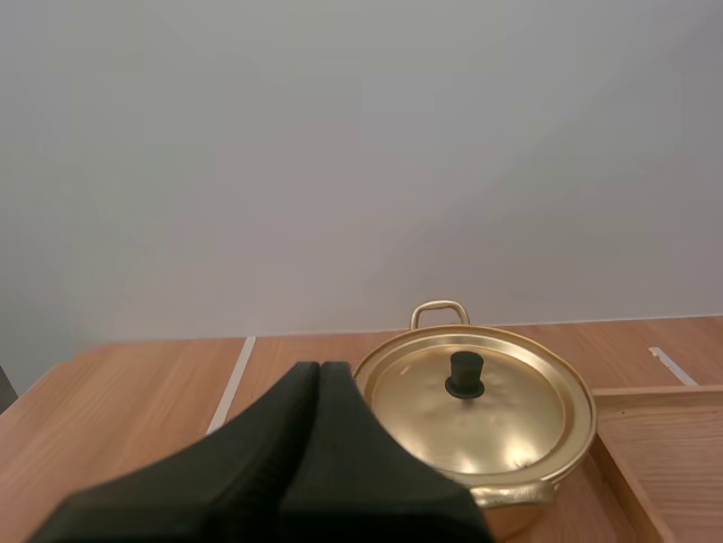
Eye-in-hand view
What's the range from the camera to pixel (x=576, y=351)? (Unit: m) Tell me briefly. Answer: From the viewpoint of this photo, pixel (x=576, y=351) is 0.473 m away.
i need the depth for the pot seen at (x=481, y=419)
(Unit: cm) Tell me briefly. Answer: The camera sees the pot seen at (x=481, y=419) at a depth of 28.5 cm.
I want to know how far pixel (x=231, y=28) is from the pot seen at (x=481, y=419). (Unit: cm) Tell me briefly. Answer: Measured in 3D, the distance from pixel (x=231, y=28) to the pot seen at (x=481, y=419) is 37.9 cm.
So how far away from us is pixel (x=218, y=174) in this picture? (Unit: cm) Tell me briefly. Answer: Seen from the camera, pixel (x=218, y=174) lies at a depth of 44.5 cm.
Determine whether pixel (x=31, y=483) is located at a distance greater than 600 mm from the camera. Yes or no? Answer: no
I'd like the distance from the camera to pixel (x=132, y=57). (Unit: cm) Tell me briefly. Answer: Pixel (x=132, y=57) lies at roughly 39.3 cm from the camera.
